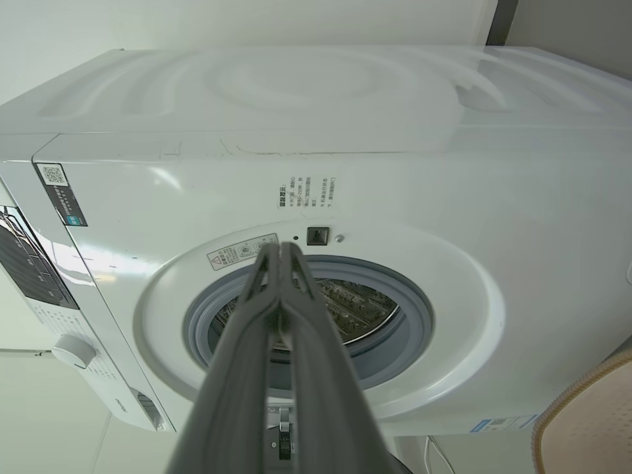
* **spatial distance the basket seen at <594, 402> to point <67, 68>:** 114.9 centimeters
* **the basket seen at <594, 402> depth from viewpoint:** 45.8 centimeters
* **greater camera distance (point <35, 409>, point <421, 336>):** point <35, 409>
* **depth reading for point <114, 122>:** 30.1 centimeters
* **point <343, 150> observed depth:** 27.1 centimeters
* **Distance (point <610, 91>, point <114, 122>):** 61.8 centimeters
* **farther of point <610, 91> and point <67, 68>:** point <67, 68>
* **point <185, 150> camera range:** 26.1 centimeters
